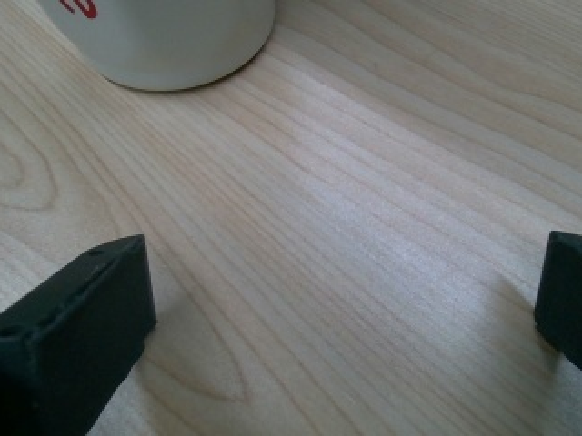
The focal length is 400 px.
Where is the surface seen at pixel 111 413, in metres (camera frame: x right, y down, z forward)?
(-0.039, 0.043, 0.087)

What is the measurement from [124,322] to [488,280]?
0.083m

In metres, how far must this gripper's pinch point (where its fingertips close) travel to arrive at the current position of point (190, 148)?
0.052

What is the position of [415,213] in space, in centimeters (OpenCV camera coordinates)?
(3.4, -0.1, 10.6)

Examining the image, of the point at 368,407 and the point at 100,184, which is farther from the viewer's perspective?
the point at 100,184

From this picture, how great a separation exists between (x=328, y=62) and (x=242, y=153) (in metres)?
0.046

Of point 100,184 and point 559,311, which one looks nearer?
point 559,311

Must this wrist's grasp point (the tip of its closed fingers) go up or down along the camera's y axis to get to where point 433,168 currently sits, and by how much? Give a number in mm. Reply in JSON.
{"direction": "up", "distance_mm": 21}

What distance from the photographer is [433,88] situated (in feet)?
0.415

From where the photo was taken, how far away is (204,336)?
94 mm

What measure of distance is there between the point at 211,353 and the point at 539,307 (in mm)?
76

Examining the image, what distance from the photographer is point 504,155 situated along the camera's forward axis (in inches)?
4.48

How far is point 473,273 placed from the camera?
98mm

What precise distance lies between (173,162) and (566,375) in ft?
0.374

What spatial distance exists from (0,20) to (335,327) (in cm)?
16.2

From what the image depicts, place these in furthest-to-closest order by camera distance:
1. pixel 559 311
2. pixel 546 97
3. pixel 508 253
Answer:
pixel 546 97 → pixel 508 253 → pixel 559 311

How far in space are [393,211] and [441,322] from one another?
3.1cm

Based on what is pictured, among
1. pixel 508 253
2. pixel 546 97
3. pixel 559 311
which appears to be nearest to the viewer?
pixel 559 311

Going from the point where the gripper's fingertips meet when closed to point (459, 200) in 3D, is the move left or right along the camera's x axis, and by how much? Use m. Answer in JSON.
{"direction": "right", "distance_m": 0.033}

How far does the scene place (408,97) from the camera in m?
0.125

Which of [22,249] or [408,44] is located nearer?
[22,249]

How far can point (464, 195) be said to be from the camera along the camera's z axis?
0.108 metres

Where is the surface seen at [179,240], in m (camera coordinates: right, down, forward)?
(-0.029, 0.006, 0.106)

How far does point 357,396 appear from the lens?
87 millimetres

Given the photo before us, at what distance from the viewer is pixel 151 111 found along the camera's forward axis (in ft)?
0.414

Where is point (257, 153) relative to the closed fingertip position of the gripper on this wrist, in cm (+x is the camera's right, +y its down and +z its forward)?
(-2.4, -2.5, 0.6)

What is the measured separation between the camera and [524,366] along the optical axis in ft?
0.287
